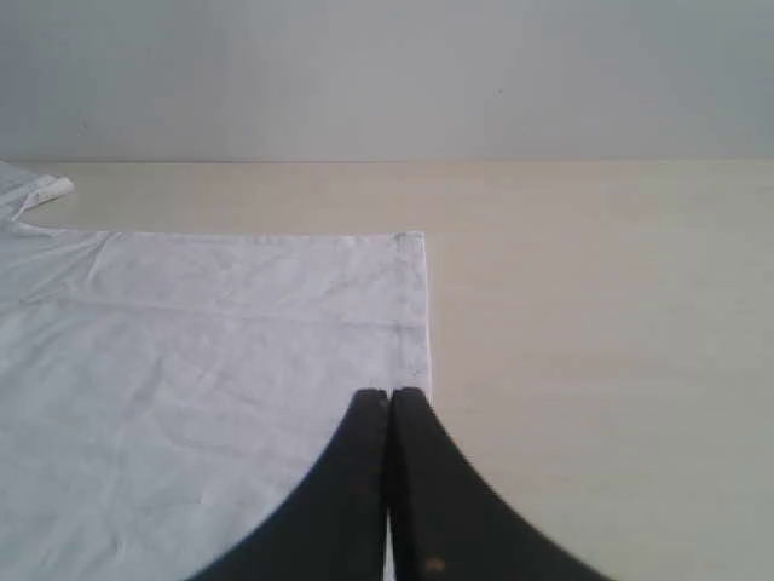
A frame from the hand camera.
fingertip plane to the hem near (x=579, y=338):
26 centimeters
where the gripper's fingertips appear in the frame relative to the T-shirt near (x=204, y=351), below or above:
below
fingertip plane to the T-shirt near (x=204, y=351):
25 centimeters
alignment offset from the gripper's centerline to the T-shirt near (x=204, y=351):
12 centimeters to the left, then 12 centimeters down
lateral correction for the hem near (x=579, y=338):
right
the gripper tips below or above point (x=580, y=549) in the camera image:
above
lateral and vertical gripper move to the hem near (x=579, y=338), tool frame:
13 centimeters to the right, then 11 centimeters down
